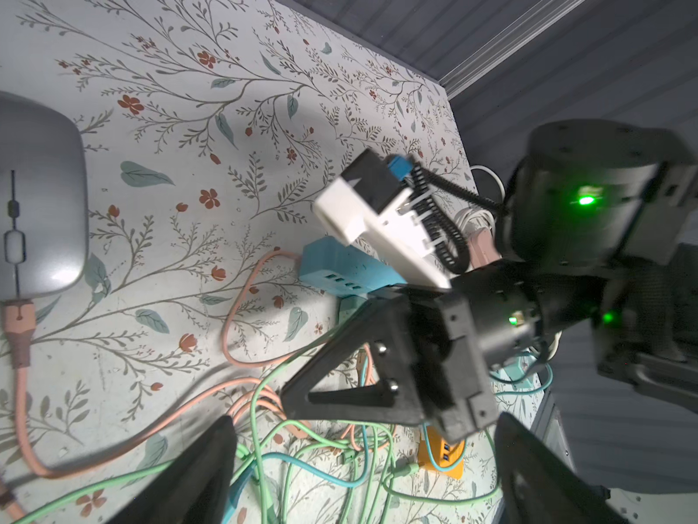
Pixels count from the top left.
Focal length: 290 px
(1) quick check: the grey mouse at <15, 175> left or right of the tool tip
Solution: left
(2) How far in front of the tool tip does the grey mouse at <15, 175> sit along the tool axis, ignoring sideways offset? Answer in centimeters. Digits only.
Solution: 9.4
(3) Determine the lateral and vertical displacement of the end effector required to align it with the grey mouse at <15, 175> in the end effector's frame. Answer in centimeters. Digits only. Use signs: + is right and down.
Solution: (-18.2, -5.6)
